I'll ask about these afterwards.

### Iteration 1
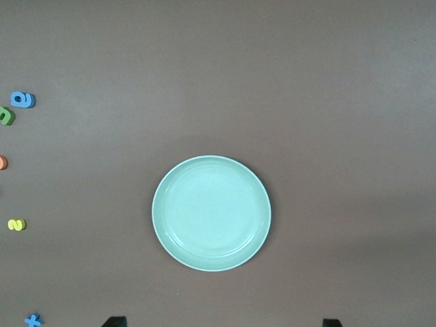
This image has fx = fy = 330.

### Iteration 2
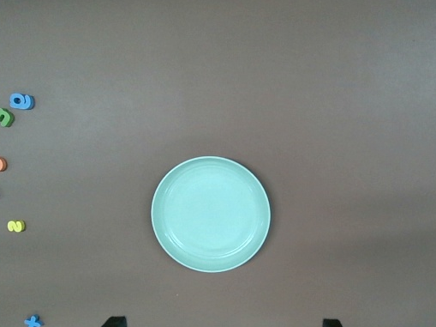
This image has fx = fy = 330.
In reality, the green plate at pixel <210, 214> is 0.201 m wide.
